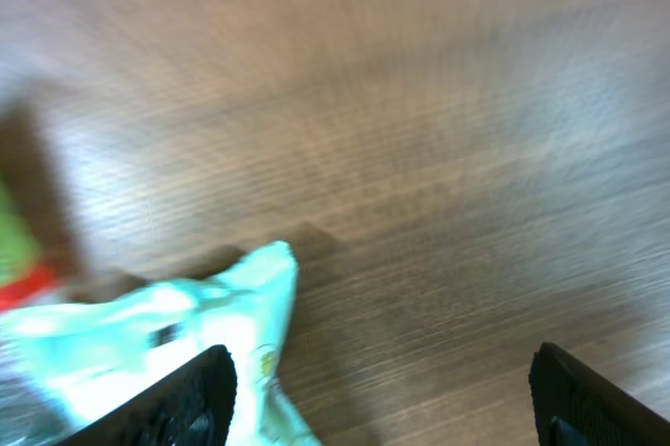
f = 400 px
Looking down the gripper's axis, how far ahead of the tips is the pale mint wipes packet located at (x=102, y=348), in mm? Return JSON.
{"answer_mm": 26}

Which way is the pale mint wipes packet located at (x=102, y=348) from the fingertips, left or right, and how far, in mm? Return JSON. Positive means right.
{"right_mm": -90}

